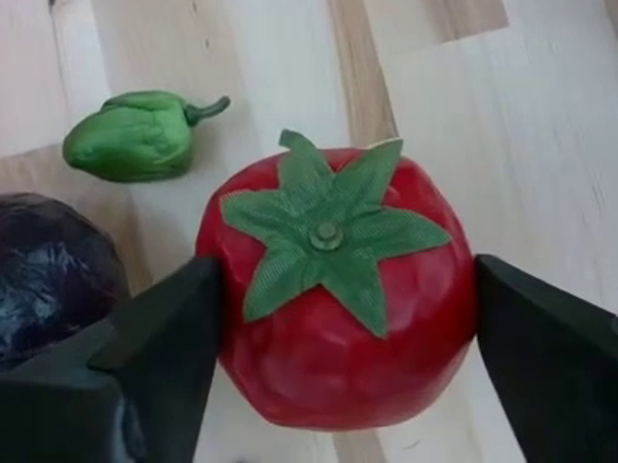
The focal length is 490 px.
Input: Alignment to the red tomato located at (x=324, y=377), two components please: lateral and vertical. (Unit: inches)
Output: left: 0.2 inches; down: 0.3 inches
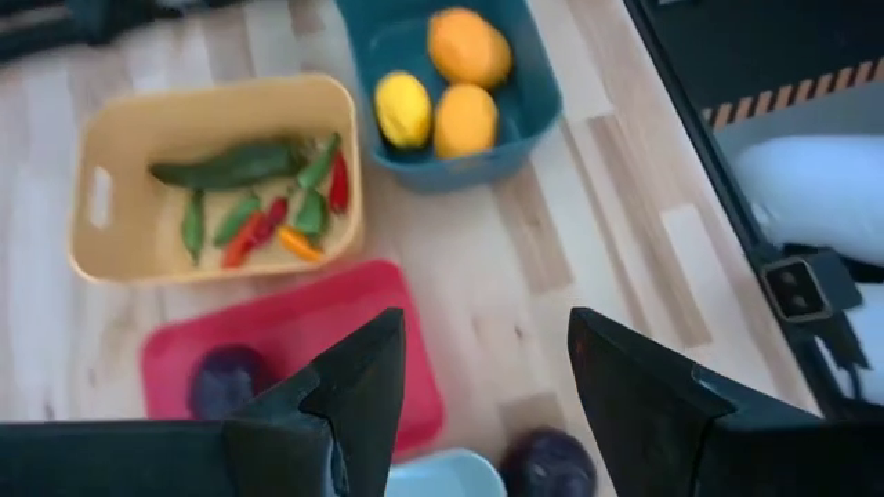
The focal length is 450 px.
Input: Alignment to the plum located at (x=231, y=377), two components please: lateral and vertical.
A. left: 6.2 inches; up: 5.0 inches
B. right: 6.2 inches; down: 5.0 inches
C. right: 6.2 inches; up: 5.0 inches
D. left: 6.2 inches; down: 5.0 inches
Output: D.
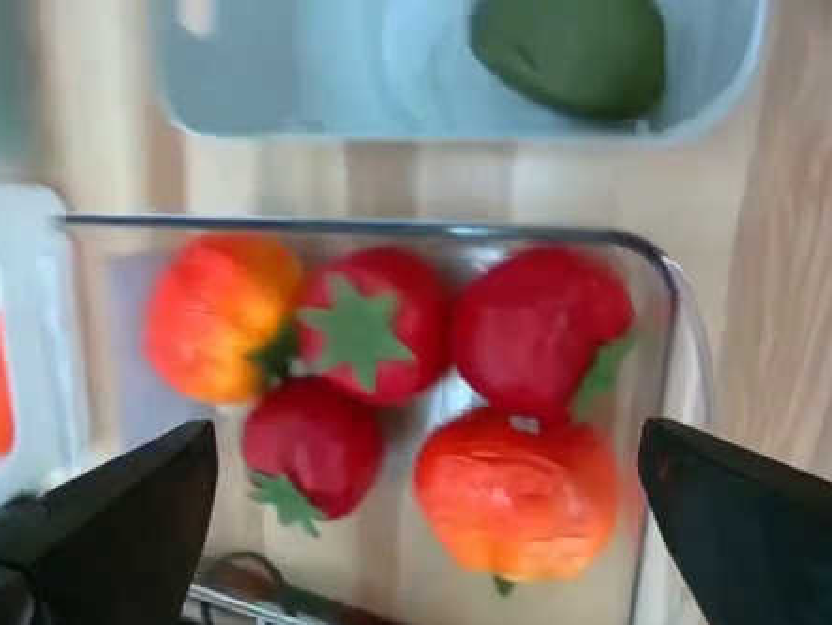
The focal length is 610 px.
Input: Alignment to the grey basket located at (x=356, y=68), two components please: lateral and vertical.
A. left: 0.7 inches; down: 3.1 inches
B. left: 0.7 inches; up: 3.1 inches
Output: B.
